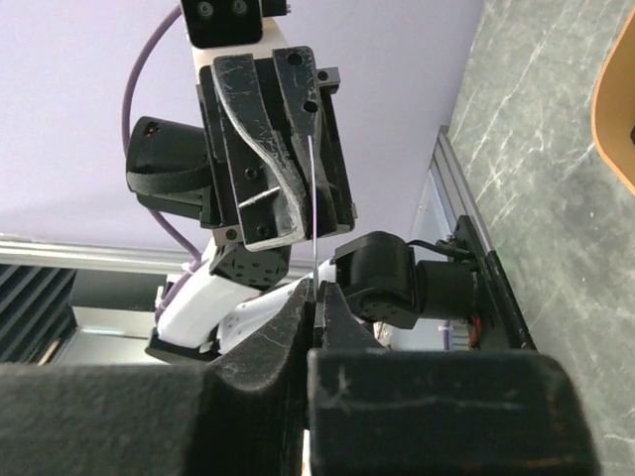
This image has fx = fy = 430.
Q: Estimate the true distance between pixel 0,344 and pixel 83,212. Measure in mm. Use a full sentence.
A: Measured point to point, pixel 0,344 and pixel 83,212 are 2749 millimetres apart.
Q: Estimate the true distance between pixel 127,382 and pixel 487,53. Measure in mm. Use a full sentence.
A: Measured point to point, pixel 127,382 and pixel 487,53 are 554 millimetres apart.
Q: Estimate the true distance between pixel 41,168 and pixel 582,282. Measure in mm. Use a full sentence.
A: Measured point to point, pixel 41,168 and pixel 582,282 are 788 millimetres apart.
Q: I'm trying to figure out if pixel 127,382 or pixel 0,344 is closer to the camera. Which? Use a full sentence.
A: Checking pixel 127,382 against pixel 0,344, the one with less depth is pixel 127,382.
